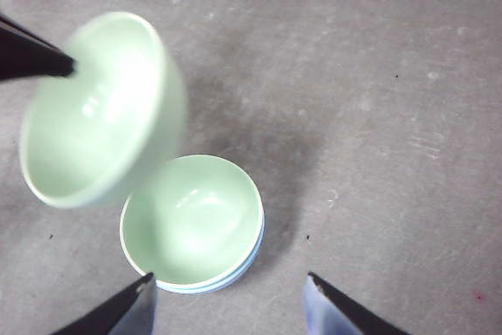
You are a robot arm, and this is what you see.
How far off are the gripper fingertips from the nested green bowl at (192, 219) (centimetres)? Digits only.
30
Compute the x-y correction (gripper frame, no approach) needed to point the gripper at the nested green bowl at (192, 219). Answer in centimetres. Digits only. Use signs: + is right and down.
(-4, 9)
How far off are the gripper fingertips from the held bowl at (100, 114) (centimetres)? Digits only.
26
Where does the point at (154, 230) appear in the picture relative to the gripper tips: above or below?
above
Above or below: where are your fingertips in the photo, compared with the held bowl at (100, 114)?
below
